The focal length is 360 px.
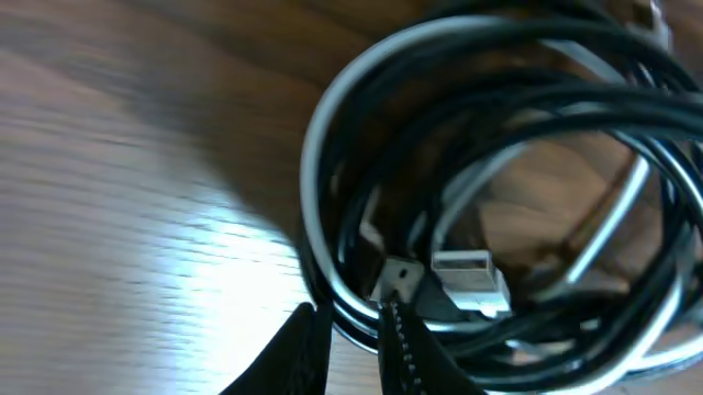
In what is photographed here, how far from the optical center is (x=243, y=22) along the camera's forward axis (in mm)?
77

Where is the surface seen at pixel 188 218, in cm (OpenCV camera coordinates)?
(-4.4, 0.6, 9.4)

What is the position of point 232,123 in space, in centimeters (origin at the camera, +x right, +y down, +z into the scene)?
(-2.9, -1.8, 8.5)

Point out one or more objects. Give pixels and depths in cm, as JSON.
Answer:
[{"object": "silver USB plug", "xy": [471, 275], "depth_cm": 9.8}]

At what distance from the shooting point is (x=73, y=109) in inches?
3.10

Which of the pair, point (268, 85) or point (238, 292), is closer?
point (268, 85)

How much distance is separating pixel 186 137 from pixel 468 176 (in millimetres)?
71

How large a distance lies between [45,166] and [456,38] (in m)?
0.100

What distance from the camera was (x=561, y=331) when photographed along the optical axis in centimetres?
11.5

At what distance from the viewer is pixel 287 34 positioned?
7.9 centimetres

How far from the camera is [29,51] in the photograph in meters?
0.073

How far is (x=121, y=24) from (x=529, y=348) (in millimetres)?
143

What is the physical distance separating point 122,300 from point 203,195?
42 mm

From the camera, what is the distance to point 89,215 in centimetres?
9.0

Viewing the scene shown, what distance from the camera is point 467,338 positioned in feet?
0.365

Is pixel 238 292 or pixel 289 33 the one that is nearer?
pixel 289 33

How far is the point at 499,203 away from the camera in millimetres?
106
